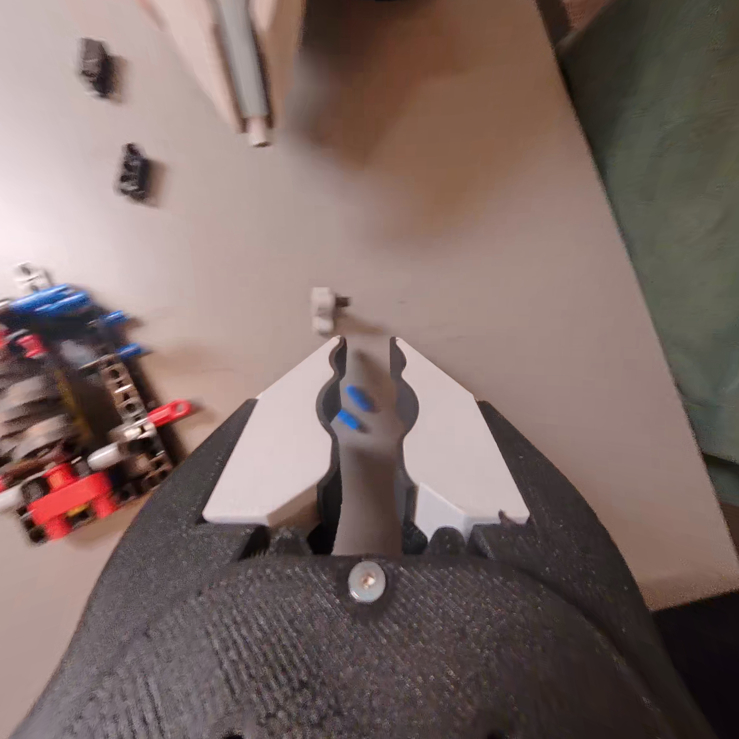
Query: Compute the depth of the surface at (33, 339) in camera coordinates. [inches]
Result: 5.0in
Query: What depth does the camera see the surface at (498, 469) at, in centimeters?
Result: 7.4cm
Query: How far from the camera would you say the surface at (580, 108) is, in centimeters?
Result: 19.5cm
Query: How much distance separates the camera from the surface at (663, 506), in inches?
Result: 7.8in
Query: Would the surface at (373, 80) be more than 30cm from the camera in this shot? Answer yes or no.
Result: no
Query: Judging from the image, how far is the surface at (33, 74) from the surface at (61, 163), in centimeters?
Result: 4.1cm
